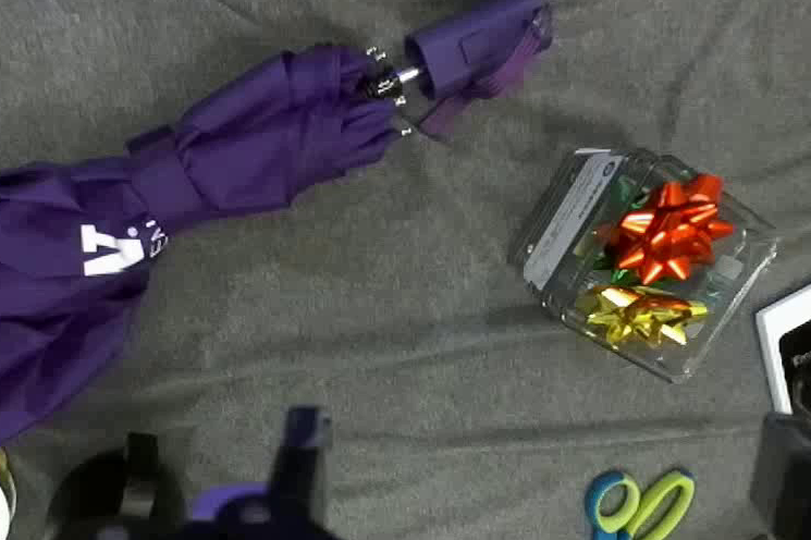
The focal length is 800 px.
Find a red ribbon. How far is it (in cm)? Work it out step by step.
Location: (670, 232)
Edges: (616, 245), (721, 220)
Span in pixels = √((721 - 616)² + (245 - 220)²) = 108 px
Physical span ≈ 5.4 cm
Depth = focal length · physical span / span in pixels = 800 · 5.4 / 108 = 40.0 cm
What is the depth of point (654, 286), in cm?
44.2
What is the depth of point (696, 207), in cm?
40.2
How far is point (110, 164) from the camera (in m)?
0.394
